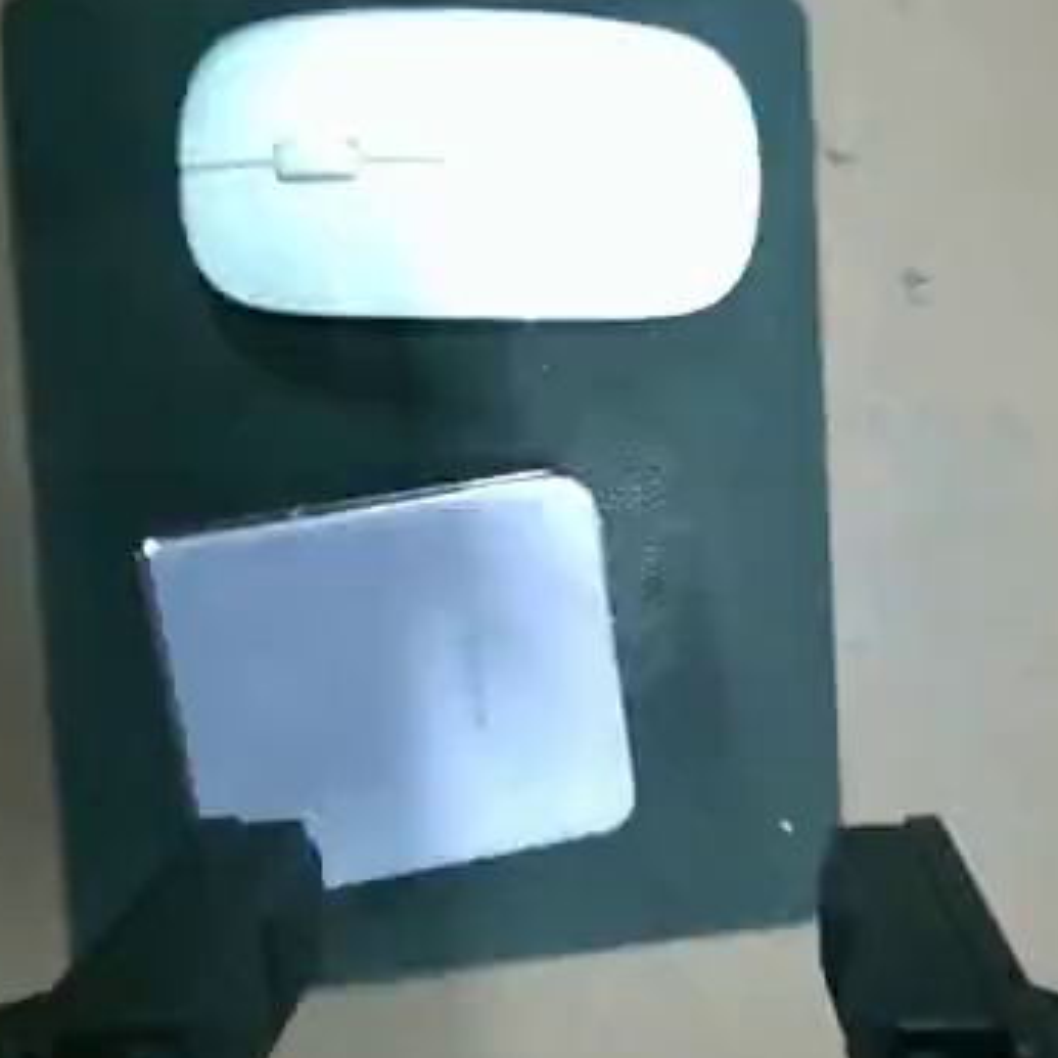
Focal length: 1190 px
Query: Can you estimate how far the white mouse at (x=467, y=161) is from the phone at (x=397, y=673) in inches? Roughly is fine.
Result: 4 in
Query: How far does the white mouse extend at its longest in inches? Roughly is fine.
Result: 4 in
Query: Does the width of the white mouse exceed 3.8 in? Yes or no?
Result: no
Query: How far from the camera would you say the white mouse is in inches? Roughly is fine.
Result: 9 in
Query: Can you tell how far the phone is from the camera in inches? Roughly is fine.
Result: 9 in
